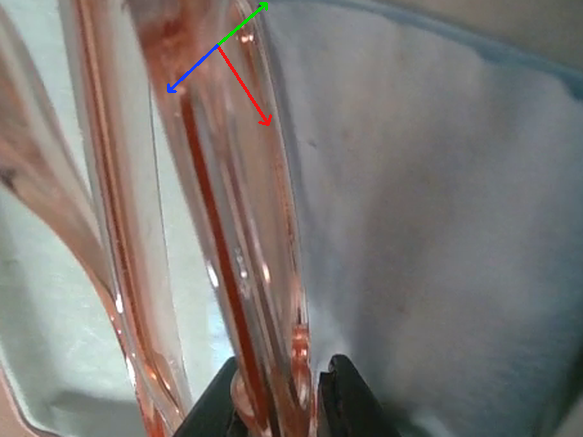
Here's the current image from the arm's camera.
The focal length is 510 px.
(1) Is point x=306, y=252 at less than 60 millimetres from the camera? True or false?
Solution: False
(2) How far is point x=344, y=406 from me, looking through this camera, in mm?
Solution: 72
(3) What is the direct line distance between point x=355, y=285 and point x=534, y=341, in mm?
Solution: 30
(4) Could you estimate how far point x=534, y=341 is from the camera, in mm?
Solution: 83
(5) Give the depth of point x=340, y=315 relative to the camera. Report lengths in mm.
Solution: 98
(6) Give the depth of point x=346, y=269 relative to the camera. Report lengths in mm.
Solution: 91
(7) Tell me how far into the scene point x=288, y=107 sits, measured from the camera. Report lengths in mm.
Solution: 81
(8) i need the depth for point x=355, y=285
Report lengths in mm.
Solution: 92
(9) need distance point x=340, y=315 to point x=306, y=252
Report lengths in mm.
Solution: 14
